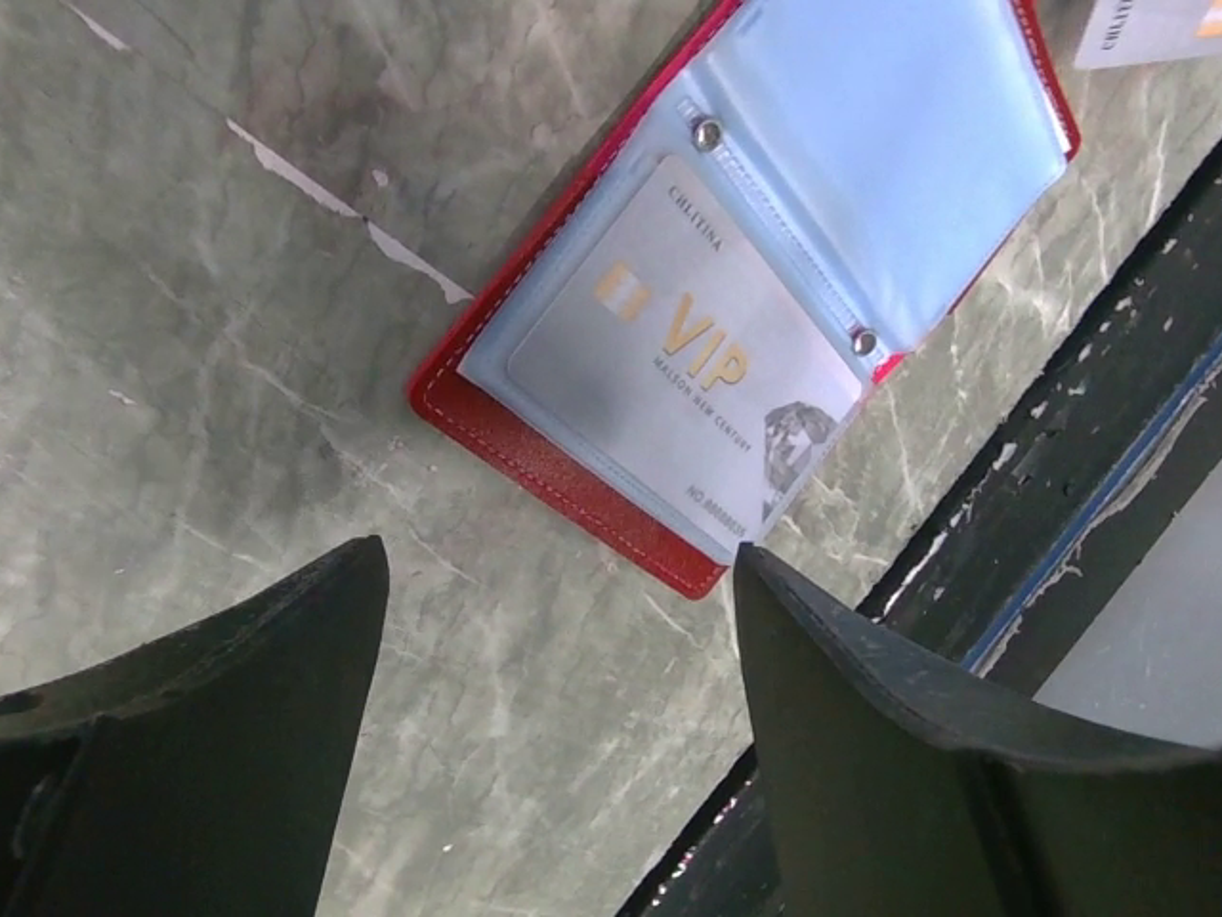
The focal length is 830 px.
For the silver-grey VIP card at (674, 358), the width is 55 mm.
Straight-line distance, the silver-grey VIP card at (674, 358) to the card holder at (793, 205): 42 mm.
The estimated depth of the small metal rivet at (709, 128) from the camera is 163 mm.
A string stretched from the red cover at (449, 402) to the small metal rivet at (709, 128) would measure 75 mm.
